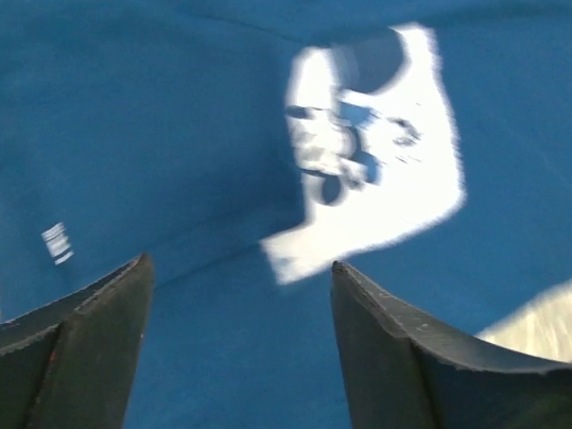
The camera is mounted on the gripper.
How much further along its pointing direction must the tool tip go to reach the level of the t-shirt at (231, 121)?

144 millimeters

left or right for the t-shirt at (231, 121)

Left

